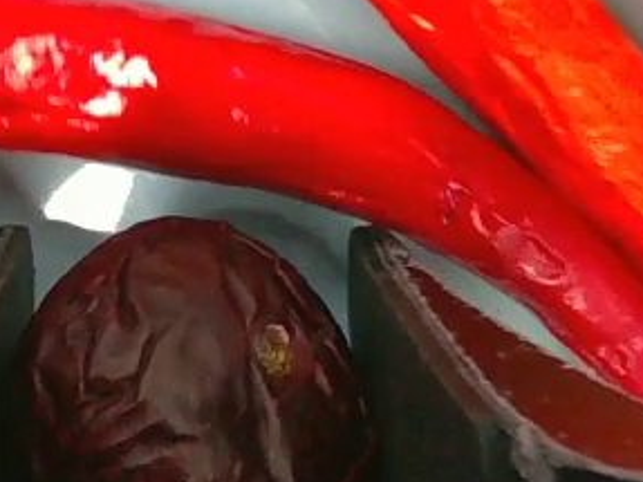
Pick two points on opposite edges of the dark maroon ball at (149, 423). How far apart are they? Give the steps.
Real size ~ 2.9 cm
Edges: (5, 423), (373, 423)
Size in pixels = 373 - 5 = 368 px
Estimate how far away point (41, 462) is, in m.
0.082
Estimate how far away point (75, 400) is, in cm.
9.9
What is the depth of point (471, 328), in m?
0.099
